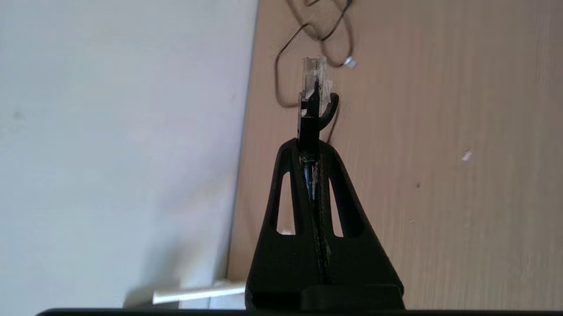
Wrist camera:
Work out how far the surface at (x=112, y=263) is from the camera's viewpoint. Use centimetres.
It's roughly 39.7 centimetres from the lens.
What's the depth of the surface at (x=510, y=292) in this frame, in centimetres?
Around 29.1 centimetres.
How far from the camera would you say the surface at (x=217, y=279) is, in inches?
About 20.9 inches.
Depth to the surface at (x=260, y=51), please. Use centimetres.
Roughly 56.4 centimetres.
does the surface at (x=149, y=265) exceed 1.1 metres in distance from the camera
No
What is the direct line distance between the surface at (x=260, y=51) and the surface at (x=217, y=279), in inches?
approx 17.4 inches
